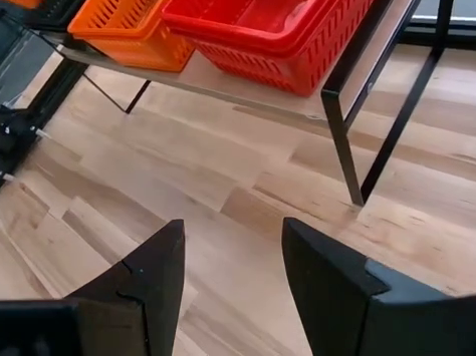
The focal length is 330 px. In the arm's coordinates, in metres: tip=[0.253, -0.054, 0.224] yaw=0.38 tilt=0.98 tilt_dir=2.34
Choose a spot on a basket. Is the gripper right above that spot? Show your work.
Basket: pixel (272, 38)
Where the gripper would land: (348, 315)
Gap right in the picture ≈ 0.017 m, ignoring height (the point only appears left of the landing spot because of the viewpoint)
Gap up in the picture ≈ 0.110 m
Picture right, in the arm's axes = (cos(yaw), sin(yaw)) = (cos(0.38), sin(0.38)) = (0.929, 0.371)
Picture up, in the arm's axes = (-sin(yaw), cos(yaw)) = (-0.371, 0.929)
Move = gap right × picture right + gap up × picture up = 0.017 × (0.929, 0.371) + 0.110 × (-0.371, 0.929) = (-0.025, 0.108) m
Goal = tip + move = (0.253, -0.054) + (-0.025, 0.108) = (0.228, 0.054) m
Distance to move = √((-0.025)² + 0.108²) = 0.111 m
Lined up (within 0.02 m)? 0.111 ≥ 0.02, so no
